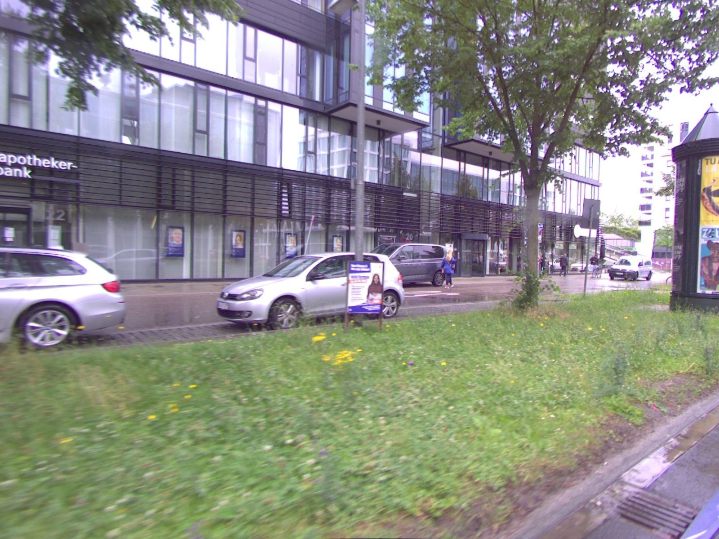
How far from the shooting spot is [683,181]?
1152cm

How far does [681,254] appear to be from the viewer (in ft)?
37.9

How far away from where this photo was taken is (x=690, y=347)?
6239mm

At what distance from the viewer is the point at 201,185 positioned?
18991 mm

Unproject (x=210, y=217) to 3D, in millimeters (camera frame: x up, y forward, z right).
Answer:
(2127, 19290, -6355)

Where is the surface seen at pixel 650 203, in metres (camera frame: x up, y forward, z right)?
(11.16, 76.44, 51.44)

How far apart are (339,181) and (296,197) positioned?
8.44 feet

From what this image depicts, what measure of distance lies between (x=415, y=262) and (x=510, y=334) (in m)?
11.6

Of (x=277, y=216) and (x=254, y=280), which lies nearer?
(x=254, y=280)

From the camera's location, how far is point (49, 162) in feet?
50.2

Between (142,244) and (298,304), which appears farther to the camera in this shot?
(142,244)

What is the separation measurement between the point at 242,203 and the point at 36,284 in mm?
14023

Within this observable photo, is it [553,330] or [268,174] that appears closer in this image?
[553,330]

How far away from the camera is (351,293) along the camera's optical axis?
7679mm

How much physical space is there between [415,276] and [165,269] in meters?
10.3

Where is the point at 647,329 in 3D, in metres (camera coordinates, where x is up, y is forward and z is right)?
(-0.99, 7.47, 4.95)

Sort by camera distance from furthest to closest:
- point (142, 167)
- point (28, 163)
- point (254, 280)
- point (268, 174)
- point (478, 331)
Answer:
point (268, 174) → point (142, 167) → point (28, 163) → point (254, 280) → point (478, 331)

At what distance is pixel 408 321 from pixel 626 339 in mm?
3749

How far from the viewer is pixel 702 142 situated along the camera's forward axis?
11.0 meters

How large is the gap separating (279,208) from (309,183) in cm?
198

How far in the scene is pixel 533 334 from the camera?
7016 millimetres

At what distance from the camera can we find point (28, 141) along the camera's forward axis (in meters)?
14.8

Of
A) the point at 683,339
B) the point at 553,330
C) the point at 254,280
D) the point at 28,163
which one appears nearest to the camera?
the point at 683,339
